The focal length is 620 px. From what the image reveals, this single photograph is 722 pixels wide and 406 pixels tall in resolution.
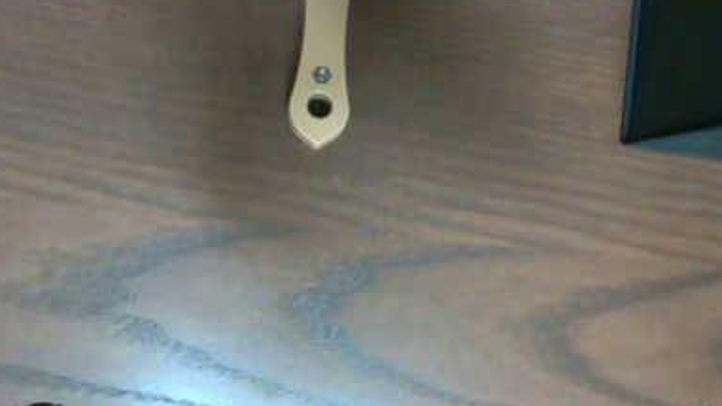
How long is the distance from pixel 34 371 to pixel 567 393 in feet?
0.766

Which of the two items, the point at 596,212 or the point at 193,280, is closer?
the point at 193,280

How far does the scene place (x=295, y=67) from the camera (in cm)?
27.0

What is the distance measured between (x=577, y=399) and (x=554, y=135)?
124 millimetres

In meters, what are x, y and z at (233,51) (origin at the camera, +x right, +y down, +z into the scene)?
(-0.054, -0.064, 0.266)

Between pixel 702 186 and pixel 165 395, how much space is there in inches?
10.50

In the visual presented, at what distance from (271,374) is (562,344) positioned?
13.4 cm

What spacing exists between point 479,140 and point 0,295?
21.3 cm

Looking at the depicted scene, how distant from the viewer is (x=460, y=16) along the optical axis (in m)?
0.281

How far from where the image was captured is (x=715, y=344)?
0.959 feet

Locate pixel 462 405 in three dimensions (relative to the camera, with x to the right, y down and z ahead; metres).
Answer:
(0.046, 0.092, 0.274)

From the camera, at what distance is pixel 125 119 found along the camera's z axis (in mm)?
259

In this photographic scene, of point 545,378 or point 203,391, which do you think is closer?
point 203,391

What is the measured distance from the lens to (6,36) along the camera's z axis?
0.833ft

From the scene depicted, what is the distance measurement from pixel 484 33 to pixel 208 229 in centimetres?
15.2

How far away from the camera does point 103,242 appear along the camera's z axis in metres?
0.256

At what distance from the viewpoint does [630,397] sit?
0.286 meters

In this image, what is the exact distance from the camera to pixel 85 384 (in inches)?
9.96

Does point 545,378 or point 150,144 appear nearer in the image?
point 150,144

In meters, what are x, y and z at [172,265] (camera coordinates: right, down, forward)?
(-0.079, 0.026, 0.260)

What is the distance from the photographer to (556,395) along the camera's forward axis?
0.920 ft
